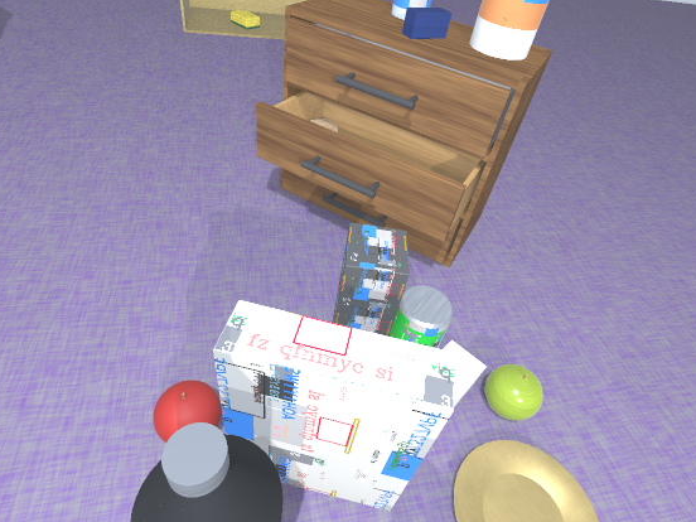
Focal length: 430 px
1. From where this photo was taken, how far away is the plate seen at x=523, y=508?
approximately 0.502m
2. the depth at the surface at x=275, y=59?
approximately 1.396m
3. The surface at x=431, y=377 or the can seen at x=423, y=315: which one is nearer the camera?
the surface at x=431, y=377
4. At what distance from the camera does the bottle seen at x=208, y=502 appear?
approximately 0.215m
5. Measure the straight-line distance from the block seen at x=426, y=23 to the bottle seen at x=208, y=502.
approximately 0.647m
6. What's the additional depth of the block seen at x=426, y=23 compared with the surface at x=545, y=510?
approximately 0.120m
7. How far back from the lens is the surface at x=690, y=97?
approximately 1.688m
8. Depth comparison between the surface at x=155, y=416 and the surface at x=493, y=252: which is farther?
the surface at x=493, y=252
